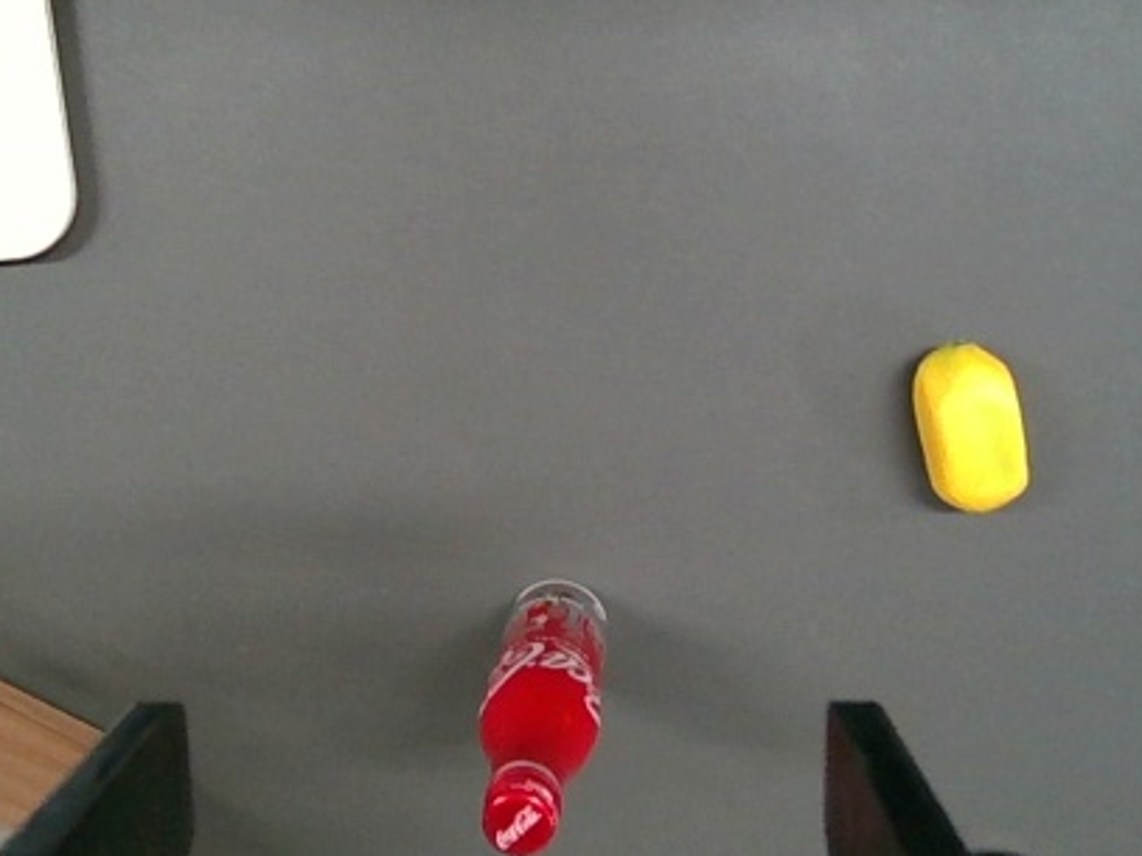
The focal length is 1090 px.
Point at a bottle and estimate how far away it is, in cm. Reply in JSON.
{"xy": [540, 708], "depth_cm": 45.4}
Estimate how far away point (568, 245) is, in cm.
54.9
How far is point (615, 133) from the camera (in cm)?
54.0
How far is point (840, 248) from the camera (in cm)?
54.0
